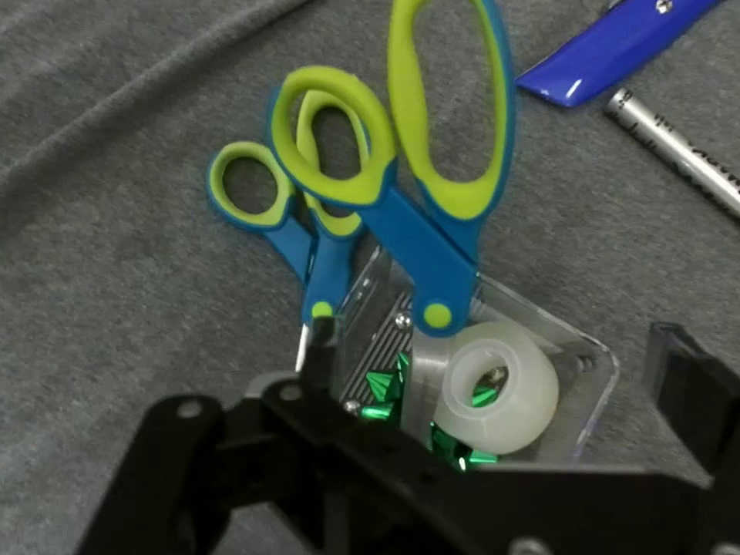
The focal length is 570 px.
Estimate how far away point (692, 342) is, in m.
0.144
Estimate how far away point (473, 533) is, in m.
0.071
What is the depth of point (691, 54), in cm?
30.1
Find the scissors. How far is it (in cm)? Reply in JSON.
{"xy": [317, 253], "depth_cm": 27.4}
